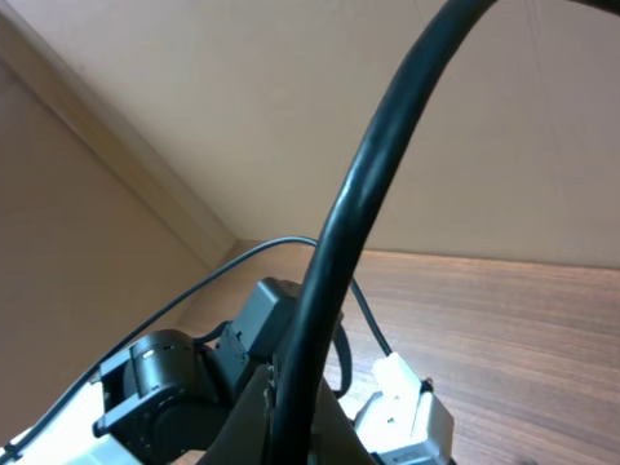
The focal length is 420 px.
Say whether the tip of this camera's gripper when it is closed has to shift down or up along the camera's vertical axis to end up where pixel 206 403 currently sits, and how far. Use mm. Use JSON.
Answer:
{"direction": "down", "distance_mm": 75}

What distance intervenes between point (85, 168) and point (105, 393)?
29.77 inches

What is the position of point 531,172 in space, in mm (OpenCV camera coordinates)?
(266, -72, 515)

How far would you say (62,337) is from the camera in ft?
2.811

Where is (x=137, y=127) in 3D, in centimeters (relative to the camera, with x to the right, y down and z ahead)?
(-39.8, -24.3, 94.4)

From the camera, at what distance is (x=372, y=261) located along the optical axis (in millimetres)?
824

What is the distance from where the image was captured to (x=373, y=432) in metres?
0.276

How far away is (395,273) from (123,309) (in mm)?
620

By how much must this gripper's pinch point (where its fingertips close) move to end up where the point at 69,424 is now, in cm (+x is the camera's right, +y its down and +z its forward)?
(-14.8, 8.7, 16.1)

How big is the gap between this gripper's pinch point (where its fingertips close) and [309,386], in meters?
0.030

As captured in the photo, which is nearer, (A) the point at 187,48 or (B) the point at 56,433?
(B) the point at 56,433

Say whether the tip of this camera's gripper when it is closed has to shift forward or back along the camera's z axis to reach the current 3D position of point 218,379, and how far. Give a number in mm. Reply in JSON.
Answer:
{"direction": "forward", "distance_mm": 202}

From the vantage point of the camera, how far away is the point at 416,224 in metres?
0.710

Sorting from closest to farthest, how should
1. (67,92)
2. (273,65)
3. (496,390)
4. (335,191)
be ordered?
(496,390) → (273,65) → (335,191) → (67,92)

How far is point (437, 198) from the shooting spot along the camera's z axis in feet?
2.082

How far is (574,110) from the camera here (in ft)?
1.411

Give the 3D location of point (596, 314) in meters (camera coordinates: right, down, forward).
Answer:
(0.360, 0.103, 0.541)

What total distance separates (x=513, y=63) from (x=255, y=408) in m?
0.455

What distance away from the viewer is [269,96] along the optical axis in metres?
0.638

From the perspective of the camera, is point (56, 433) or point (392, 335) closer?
point (56, 433)

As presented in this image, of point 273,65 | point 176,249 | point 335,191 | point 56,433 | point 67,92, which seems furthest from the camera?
point 176,249

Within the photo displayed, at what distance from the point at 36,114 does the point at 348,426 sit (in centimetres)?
98.1

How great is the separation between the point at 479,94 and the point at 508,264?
0.300 metres

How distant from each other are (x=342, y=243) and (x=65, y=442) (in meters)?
0.272

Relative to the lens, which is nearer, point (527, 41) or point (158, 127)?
point (527, 41)

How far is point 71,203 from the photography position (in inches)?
34.17

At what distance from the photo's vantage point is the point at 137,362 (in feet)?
0.917
